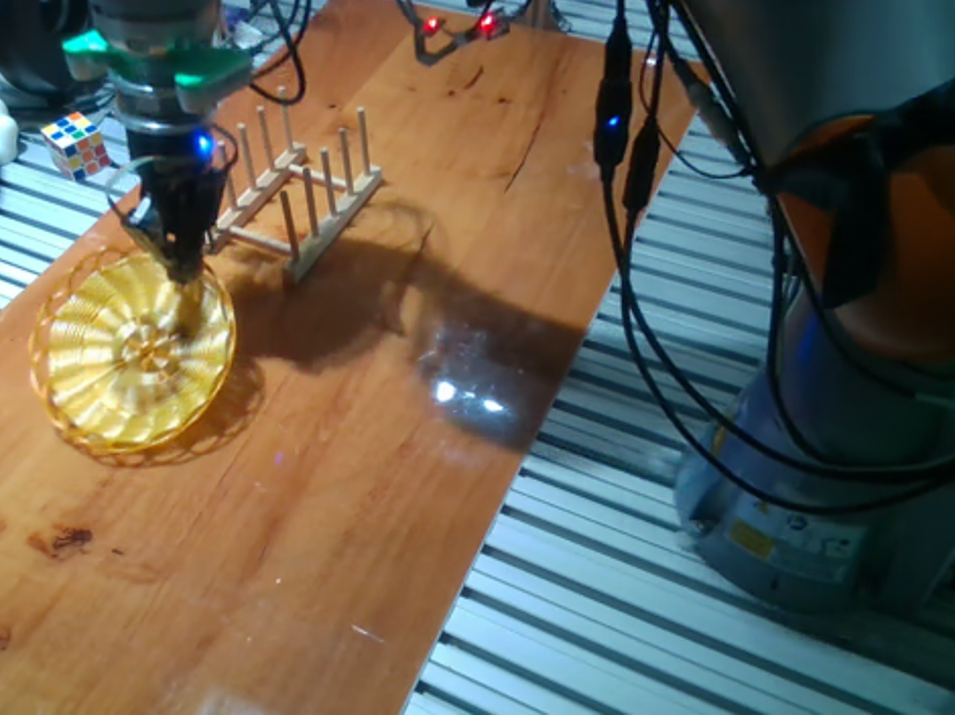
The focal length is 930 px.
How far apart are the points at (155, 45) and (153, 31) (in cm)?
1.6
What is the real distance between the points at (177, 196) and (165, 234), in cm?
5.6
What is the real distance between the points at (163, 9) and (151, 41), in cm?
2.9
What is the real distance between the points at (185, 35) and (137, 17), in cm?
4.1
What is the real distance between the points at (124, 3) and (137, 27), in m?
0.020
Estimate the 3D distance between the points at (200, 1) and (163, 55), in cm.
5.3
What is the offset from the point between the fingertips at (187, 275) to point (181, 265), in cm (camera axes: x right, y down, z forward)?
0.0, -0.8, -2.7
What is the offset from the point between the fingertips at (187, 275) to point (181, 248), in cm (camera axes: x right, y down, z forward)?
0.4, -2.2, -4.5
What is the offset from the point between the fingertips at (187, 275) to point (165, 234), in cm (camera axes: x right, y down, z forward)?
-1.2, -3.6, -4.2
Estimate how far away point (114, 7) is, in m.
0.717
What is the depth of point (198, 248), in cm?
92.4
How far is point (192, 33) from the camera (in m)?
0.745
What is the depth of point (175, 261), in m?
0.904
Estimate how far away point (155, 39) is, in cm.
73.4
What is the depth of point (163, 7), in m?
0.716
